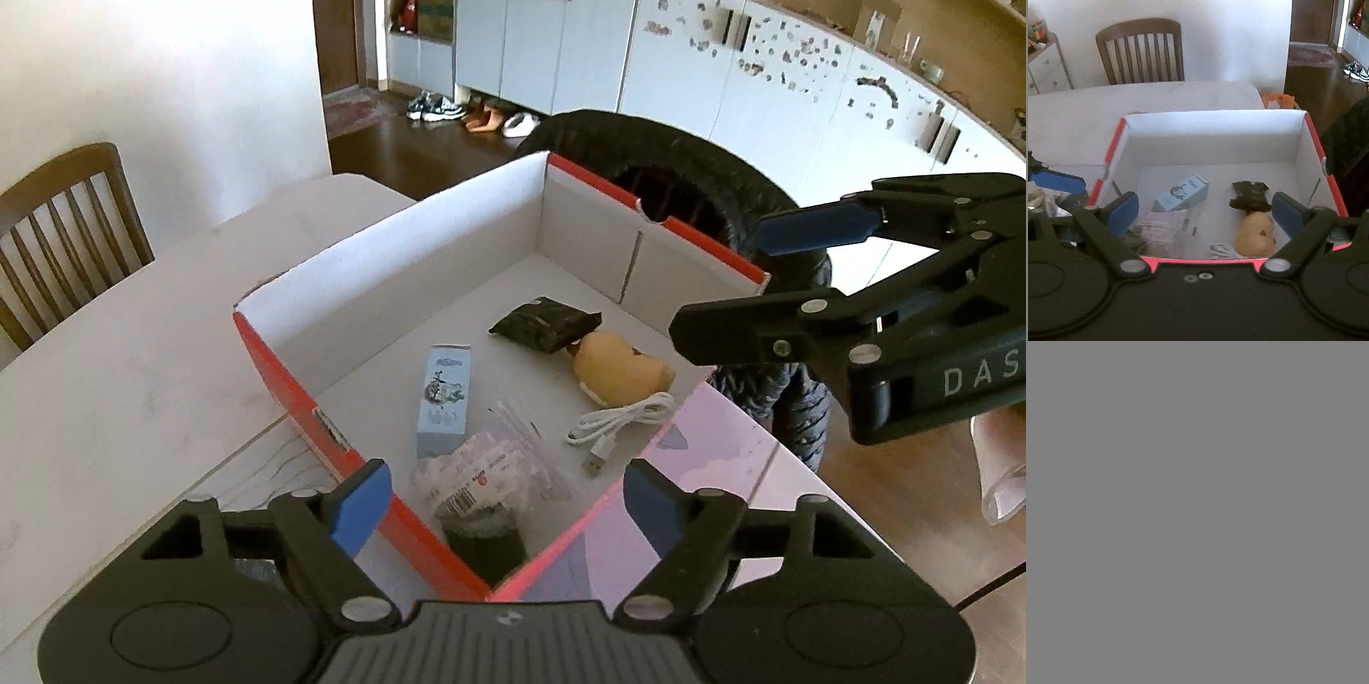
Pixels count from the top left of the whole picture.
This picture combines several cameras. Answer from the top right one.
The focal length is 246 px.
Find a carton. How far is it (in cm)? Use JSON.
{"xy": [1182, 193], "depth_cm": 33.6}
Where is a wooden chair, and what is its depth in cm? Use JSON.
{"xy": [1141, 52], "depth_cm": 119.3}
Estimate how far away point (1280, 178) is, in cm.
38.9
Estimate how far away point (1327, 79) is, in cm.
216.3
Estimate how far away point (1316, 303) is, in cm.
4.2
